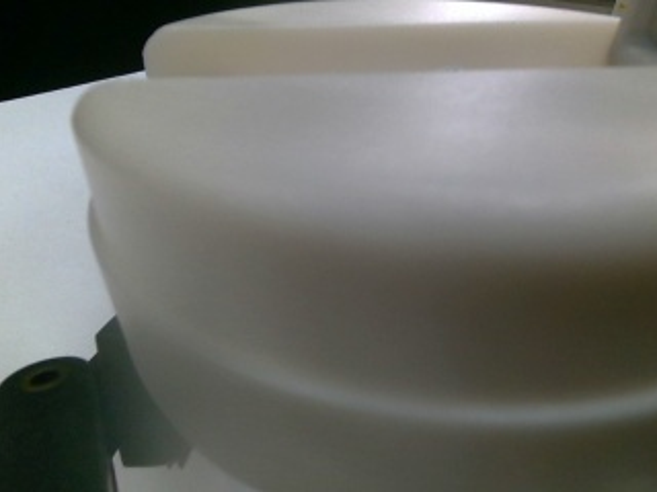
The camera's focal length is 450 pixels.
**Question:** Which sits in front relative to the camera, pixel 99,267 or pixel 52,347?
**Answer:** pixel 52,347

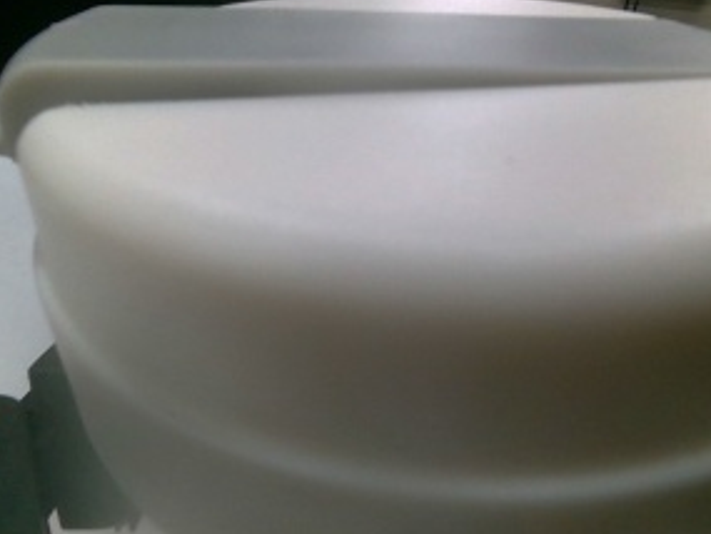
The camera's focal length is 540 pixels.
**Question:** Which sits in front relative to the camera, pixel 687,23 or pixel 48,400?
**Answer:** pixel 48,400

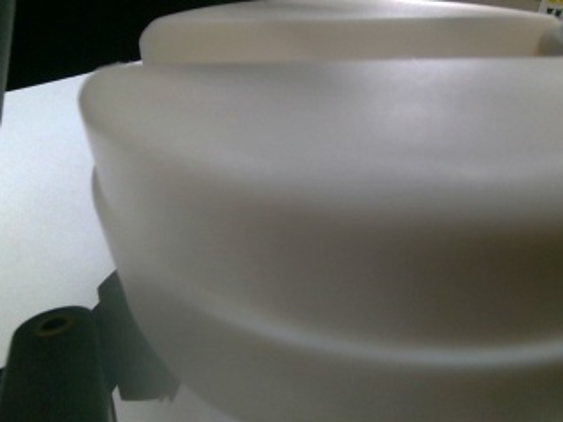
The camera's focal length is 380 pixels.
**Question:** Which sits in front relative to the camera, pixel 51,118 or pixel 29,238?
**Answer:** pixel 29,238

